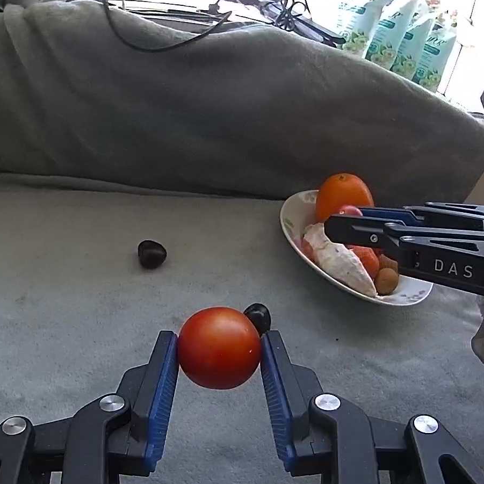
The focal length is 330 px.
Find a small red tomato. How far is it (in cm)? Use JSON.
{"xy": [218, 353], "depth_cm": 10.2}
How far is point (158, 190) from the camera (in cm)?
36.3
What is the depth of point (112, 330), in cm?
21.9
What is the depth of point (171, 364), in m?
0.096
